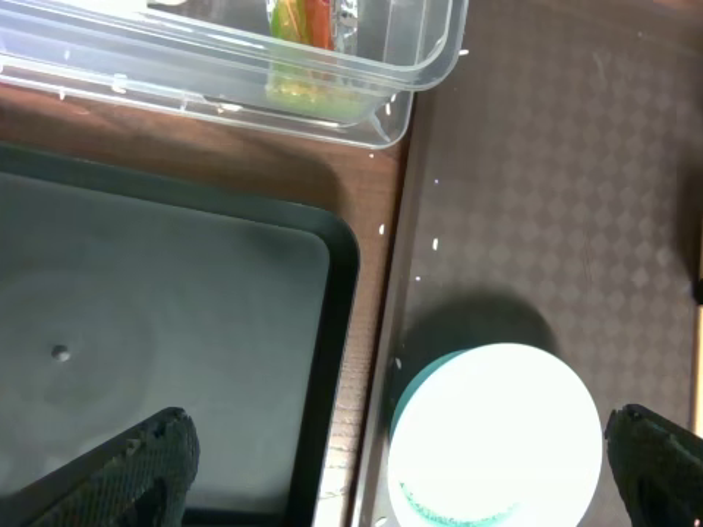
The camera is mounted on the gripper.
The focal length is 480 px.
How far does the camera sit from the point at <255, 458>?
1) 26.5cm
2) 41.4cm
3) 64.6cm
1
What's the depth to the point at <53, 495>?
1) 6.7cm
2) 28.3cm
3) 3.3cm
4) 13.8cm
1
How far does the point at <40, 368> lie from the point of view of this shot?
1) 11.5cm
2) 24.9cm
2
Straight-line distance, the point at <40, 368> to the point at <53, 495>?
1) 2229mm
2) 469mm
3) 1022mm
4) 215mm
4
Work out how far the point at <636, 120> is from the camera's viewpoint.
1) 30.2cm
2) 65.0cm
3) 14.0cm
1
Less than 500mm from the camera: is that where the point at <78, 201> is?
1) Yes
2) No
1
